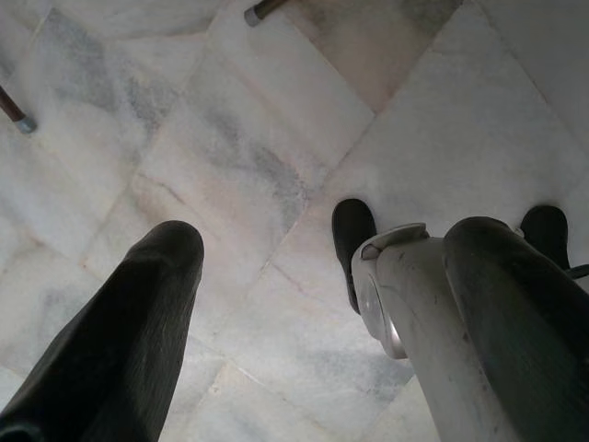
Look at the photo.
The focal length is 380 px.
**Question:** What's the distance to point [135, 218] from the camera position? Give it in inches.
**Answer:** Around 23.1 in.

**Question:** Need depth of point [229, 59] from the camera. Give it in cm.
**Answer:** Around 54.8 cm.

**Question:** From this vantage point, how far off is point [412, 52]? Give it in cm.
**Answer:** Around 52.9 cm.

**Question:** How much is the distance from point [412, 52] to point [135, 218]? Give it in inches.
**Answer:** Around 19.0 in.

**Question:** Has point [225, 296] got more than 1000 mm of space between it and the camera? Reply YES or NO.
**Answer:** NO.

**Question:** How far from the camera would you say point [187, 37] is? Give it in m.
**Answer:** Around 0.547 m.

